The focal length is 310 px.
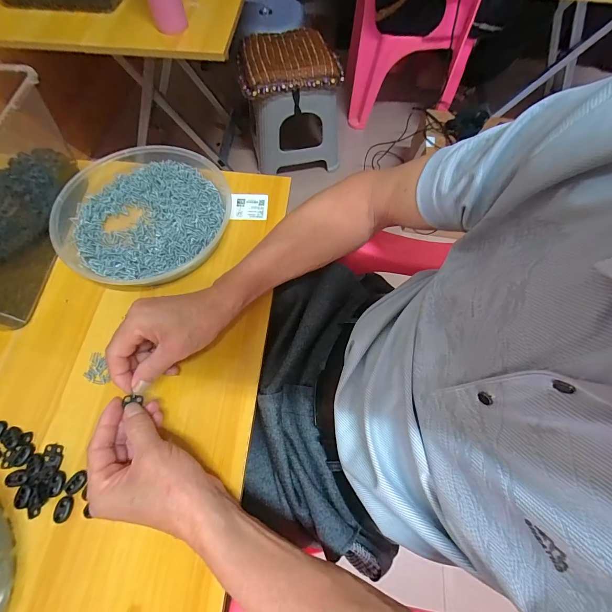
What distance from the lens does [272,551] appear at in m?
0.254

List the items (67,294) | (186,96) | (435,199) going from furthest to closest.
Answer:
(186,96)
(67,294)
(435,199)

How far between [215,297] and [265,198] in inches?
8.45

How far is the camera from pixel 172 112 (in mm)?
938

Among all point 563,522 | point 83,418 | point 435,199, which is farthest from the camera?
point 83,418

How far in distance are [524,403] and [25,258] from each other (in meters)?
0.518

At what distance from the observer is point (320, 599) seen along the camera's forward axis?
238 millimetres

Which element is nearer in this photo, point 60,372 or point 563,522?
point 563,522

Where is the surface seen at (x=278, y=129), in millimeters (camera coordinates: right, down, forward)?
(-88, -567, 985)

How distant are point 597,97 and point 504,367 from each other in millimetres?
183

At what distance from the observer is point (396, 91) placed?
1.269 m

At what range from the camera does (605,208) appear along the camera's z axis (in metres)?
0.189

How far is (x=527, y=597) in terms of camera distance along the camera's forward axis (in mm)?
184

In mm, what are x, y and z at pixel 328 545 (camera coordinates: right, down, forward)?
(23, 243, 310)

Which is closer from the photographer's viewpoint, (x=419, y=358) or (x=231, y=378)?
(x=419, y=358)

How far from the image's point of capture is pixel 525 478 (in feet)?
0.609

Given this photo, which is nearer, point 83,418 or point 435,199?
point 435,199

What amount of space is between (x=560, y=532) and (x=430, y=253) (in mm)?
358

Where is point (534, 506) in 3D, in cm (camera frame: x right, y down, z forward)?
(13.3, 11.7, 17.9)

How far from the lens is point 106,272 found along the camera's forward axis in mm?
381

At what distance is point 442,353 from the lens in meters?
0.268

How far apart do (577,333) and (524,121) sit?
178mm

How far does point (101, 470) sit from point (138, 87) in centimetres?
104.1
